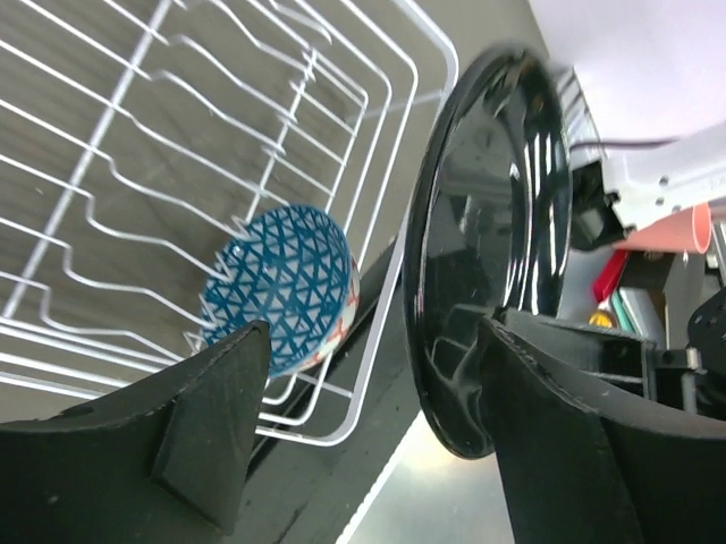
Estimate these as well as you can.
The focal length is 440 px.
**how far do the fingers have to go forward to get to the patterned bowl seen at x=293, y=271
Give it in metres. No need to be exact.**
Approx. 0.12 meters.

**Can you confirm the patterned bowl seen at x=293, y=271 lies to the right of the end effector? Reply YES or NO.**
NO.

